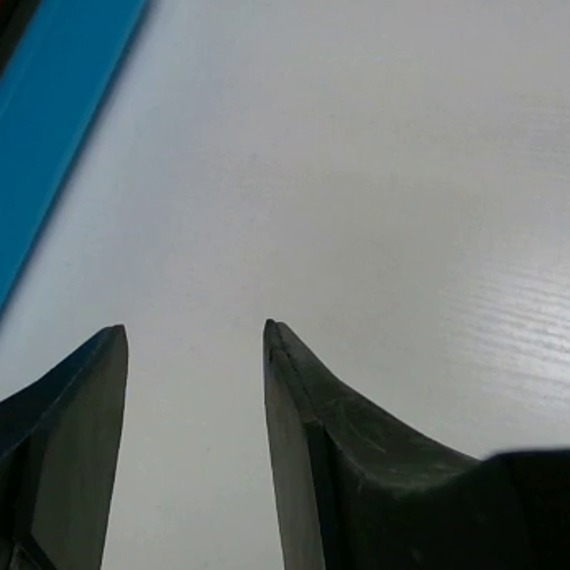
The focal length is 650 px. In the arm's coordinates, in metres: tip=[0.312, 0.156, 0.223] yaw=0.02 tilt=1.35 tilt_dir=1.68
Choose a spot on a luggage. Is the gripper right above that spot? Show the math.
Luggage: pixel (0, 168)
Where the gripper would land: (364, 460)
Gap right in the picture ≈ -0.176 m
Gap up in the picture ≈ 0.162 m
Picture right, in the arm's axes = (cos(yaw), sin(yaw)) = (cos(0.02), sin(0.02)) = (1.000, 0.020)
Picture up, in the arm's axes = (-sin(yaw), cos(yaw)) = (-0.020, 1.000)
Move = gap right * picture right + gap up * picture up = -0.176 * (1.000, 0.020) + 0.162 * (-0.020, 1.000) = (-0.179, 0.158) m
New position = tip + move = (0.312, 0.156) + (-0.179, 0.158) = (0.133, 0.314) m
Length of the move = sqrt((-0.179)^2 + 0.158^2) = 0.239 m
Lined up (within 0.02 m)? 0.239 >= 0.02, so no
